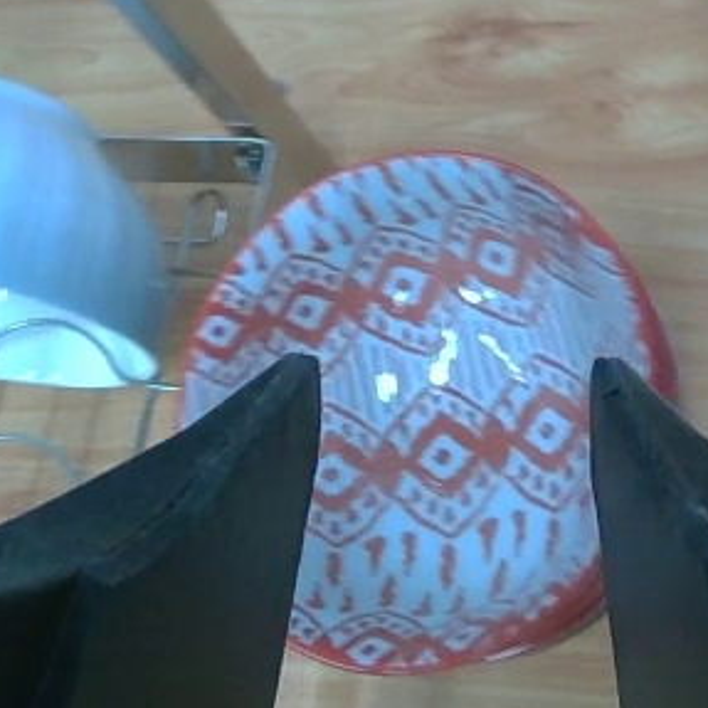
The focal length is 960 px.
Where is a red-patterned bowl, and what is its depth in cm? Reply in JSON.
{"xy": [447, 284], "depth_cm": 26.3}
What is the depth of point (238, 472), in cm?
9.9
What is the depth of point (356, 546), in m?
0.249
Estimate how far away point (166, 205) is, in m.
0.369
